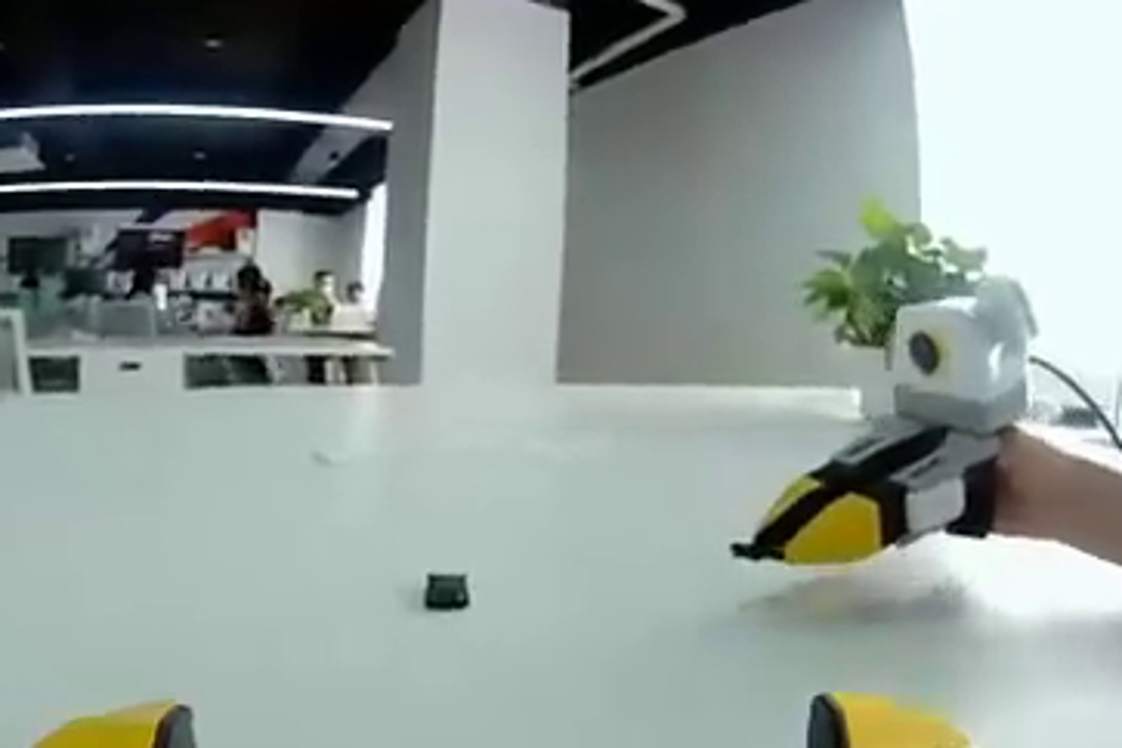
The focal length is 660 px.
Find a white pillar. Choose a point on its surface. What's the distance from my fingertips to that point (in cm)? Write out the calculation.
Where the fingertips would meet: at (466, 657), depth: about 12.4 cm
White pillar: at (468, 85), depth: about 279.4 cm
Forward = object depth - fingertip depth = 279.4 - 12.4 = 267.0 cm
Right of the fingertips: about -5.0 cm
Down from the fingertips: about -153.9 cm
Straight-line distance = sqrt(forward^2 + right^2 + down^2) = sqrt(267.0^2 + (-5.0)^2 + (-153.9)^2) = 308.2 cm
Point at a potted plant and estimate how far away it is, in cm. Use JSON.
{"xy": [907, 264], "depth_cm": 88.6}
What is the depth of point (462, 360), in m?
2.909
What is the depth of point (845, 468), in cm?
29.4
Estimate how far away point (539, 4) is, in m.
2.910
